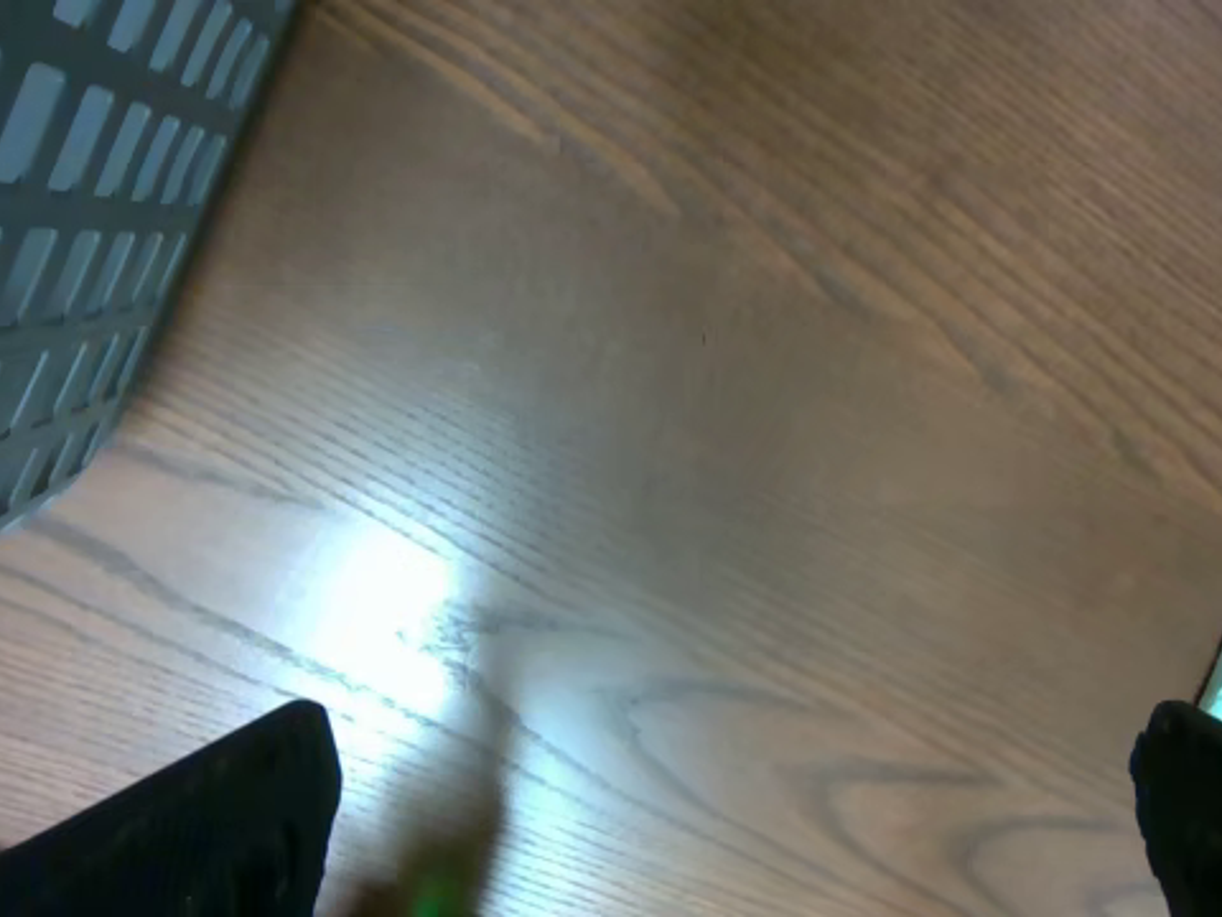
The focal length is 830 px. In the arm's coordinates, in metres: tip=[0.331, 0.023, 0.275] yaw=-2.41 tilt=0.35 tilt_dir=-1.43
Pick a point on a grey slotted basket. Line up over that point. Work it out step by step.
Grey slotted basket: at (80, 98)
Where the gripper would land: (600, 428)
Offset right in the image ≈ -0.126 m
Offset up in the image ≈ 0.099 m
Image right, in the arm's axes = (cos(yaw), sin(yaw)) = (cos(-2.41), sin(-2.41)) = (-0.744, -0.668)
Image up, in the arm's axes = (-sin(yaw), cos(yaw)) = (0.668, -0.744)
Move = offset right × image right + offset up × image up = -0.126 × (-0.744, -0.668) + 0.099 × (0.668, -0.744) = (0.160, 0.011) m
Goal = tip + move = (0.331, 0.023) + (0.160, 0.011) = (0.491, 0.034) m
Length of the move = √(0.160² + 0.011²) = 0.160 m
Lined up before the move (within 0.02 m)? 0.160 ≥ 0.02, so no
